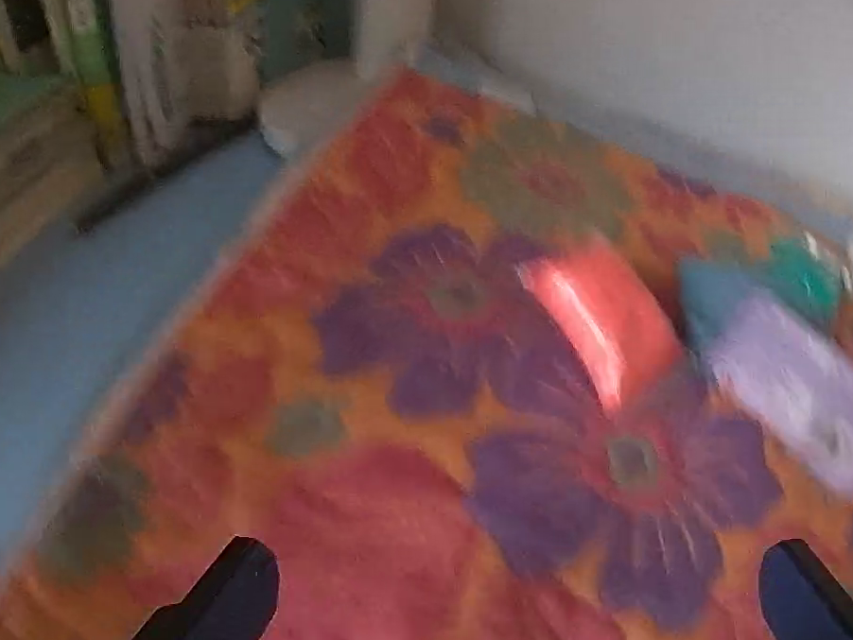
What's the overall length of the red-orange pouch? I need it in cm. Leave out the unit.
5.6
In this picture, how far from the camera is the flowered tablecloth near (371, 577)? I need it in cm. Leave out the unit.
15.7
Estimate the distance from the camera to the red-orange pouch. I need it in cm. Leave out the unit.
20.4
